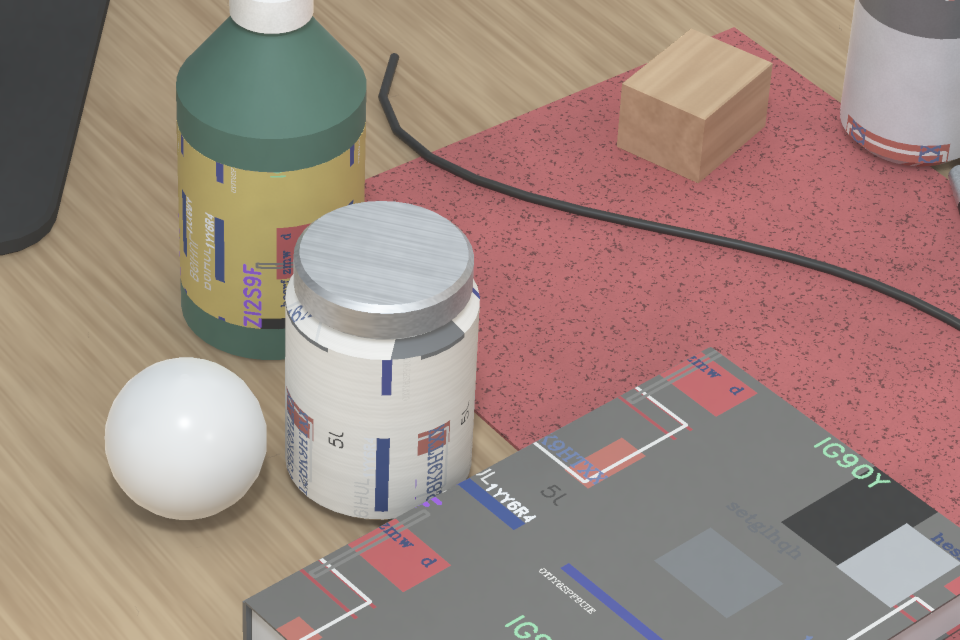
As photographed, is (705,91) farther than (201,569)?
Yes

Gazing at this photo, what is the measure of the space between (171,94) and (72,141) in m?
0.058

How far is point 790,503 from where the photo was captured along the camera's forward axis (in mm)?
1116

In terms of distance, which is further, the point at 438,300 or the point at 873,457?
the point at 873,457

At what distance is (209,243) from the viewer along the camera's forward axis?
1.171 m

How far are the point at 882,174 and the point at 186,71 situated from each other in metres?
0.311

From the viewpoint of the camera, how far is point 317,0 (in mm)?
1389

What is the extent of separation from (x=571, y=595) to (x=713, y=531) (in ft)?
0.198

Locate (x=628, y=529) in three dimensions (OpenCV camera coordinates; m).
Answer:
(0.051, 0.072, 1.103)

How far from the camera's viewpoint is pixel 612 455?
3.715 feet

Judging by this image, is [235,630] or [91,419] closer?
[235,630]

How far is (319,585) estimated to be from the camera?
1.075 m

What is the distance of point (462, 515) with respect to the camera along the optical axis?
1.105 m

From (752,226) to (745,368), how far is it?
8.9 centimetres

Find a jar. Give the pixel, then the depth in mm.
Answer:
(380, 359), 1078 mm

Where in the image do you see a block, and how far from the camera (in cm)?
(694, 105), 127.9 cm

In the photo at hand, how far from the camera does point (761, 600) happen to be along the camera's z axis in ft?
3.537

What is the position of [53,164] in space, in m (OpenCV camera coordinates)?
(-0.170, -0.062, 1.272)

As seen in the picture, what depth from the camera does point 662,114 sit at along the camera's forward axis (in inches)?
50.60
